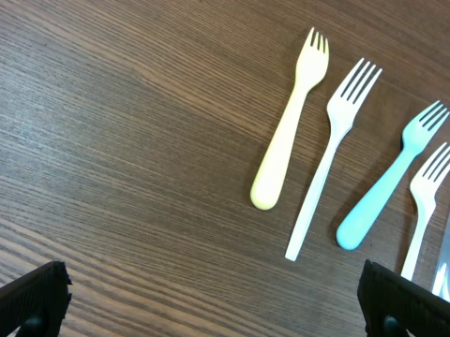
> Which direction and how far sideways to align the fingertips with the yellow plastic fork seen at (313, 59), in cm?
8.0 cm to the right
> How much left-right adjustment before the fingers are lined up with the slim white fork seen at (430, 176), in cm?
19.2 cm to the right
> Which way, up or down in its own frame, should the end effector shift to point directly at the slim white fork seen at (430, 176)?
down
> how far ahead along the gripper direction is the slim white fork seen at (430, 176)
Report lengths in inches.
6.6 in
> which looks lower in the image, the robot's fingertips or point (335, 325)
point (335, 325)
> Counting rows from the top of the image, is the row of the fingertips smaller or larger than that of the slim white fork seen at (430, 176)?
larger
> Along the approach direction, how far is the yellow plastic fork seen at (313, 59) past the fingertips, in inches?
7.5 in
